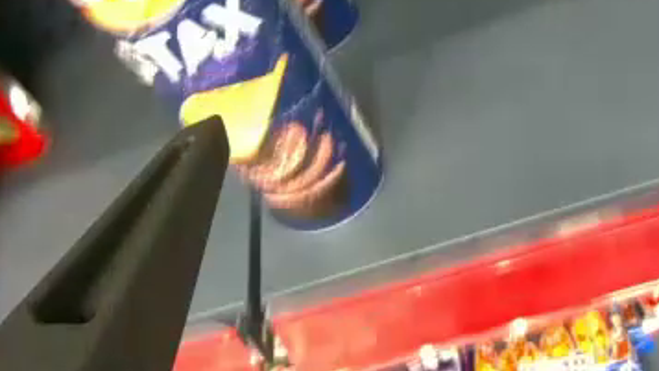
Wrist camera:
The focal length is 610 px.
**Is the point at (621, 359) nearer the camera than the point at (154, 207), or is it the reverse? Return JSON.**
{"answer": "point at (154, 207)"}

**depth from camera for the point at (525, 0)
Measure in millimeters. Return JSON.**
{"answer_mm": 336}

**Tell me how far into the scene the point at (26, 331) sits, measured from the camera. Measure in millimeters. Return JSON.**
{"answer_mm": 81}

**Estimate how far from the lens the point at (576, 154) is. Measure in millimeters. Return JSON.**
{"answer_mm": 260}

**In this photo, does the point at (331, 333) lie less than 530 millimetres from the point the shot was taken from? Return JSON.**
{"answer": true}

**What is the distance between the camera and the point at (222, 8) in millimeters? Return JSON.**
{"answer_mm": 206}

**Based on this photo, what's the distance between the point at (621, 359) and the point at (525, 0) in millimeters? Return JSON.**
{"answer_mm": 387}

